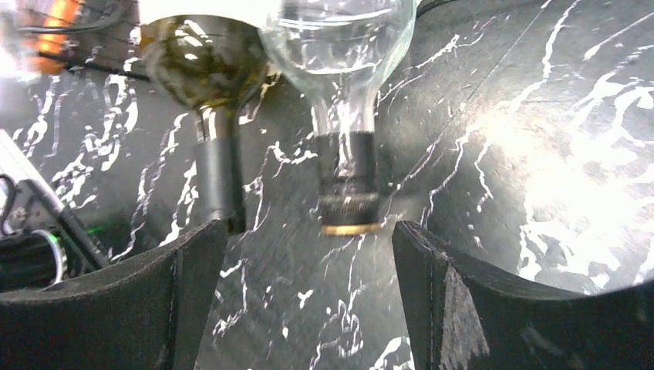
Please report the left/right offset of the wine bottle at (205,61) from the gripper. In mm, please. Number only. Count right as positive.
-58
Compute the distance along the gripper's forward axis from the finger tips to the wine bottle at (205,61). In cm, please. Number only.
9.0
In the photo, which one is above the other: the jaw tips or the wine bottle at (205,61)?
the wine bottle at (205,61)
